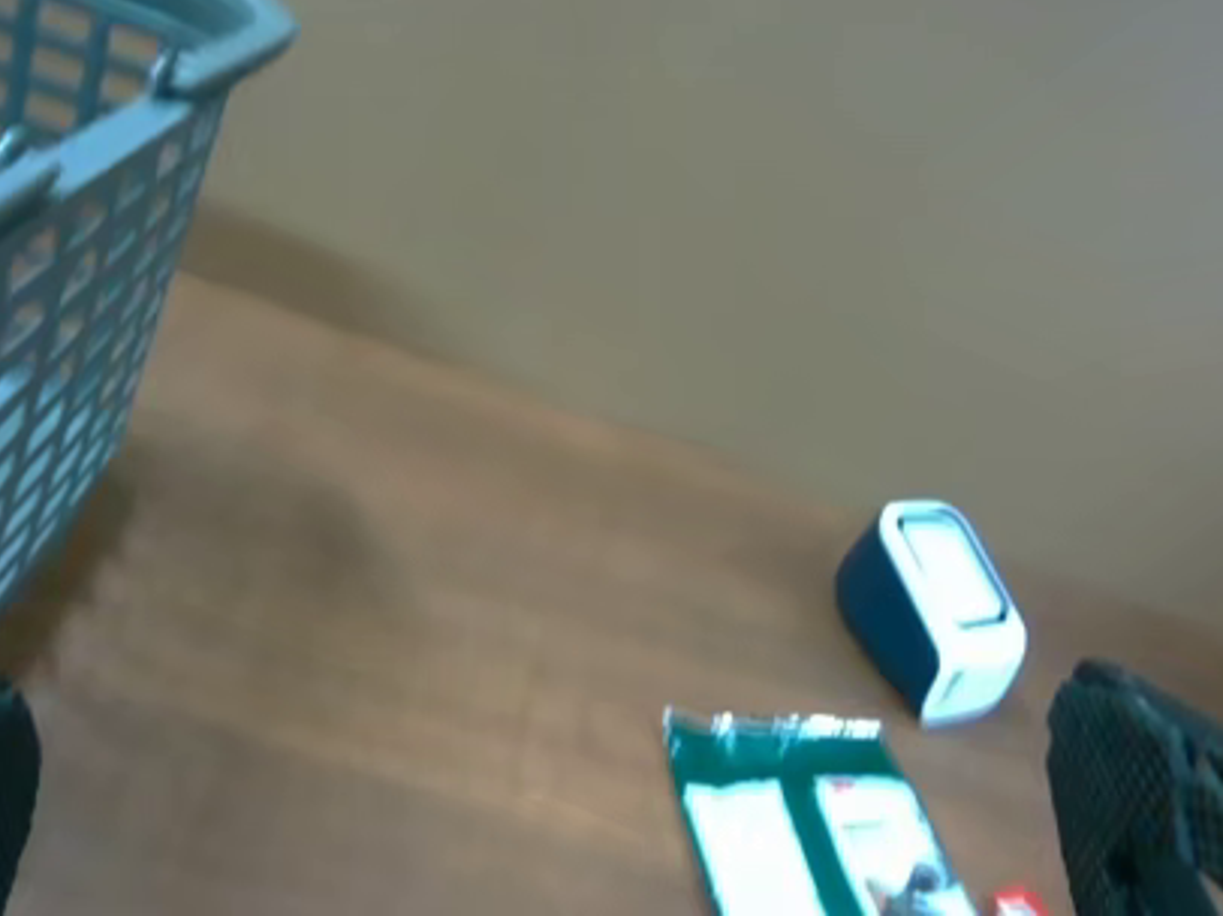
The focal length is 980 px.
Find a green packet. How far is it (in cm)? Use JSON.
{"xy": [805, 821], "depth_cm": 49.6}
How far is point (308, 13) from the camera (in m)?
0.660
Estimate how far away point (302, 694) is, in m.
0.477
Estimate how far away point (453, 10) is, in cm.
65.3
